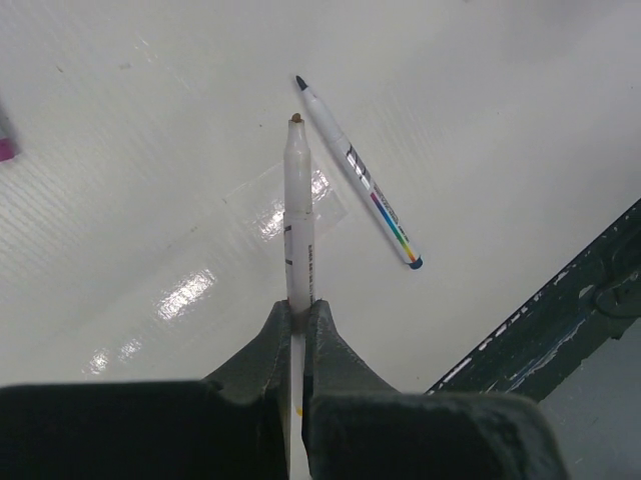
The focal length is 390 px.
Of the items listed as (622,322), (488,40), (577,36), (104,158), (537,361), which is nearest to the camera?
(104,158)

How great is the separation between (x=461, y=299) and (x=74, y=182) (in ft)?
0.815

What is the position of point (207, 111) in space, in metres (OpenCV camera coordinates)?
(-0.054, -0.060, 0.177)

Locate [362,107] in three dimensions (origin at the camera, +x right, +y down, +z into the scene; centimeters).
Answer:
(1.9, -7.2, 20.7)

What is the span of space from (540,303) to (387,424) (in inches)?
13.44

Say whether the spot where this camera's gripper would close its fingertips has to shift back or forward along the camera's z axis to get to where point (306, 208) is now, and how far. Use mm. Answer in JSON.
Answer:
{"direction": "back", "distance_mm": 27}

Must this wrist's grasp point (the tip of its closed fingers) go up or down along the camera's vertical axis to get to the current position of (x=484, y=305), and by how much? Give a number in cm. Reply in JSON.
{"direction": "down", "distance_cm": 2.3}

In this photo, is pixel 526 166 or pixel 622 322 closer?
pixel 526 166

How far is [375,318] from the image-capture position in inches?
10.12

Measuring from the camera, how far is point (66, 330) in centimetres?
18.2

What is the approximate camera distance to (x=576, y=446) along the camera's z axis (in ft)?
1.402

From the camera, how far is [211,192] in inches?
7.45

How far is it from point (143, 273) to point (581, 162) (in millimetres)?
309

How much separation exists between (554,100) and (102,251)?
0.288 meters

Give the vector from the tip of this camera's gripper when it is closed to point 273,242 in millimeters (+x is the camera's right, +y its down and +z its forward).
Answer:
(-20, -25, 63)

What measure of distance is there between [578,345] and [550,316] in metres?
0.059

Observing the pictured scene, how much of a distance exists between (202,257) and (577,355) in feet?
1.171

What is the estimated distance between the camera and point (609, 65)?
0.270 m

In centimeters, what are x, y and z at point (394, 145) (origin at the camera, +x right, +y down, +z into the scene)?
(3.9, -5.6, 22.2)

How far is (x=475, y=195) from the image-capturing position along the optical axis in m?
0.258

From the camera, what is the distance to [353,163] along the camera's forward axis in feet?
0.677

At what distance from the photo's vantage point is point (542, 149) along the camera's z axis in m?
0.270

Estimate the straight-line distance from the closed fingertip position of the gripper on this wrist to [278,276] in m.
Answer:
0.073

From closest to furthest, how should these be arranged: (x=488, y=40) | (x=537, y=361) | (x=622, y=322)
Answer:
(x=488, y=40), (x=537, y=361), (x=622, y=322)

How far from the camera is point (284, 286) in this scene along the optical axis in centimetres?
22.2

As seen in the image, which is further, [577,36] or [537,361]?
[537,361]

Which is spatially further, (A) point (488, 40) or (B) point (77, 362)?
(A) point (488, 40)
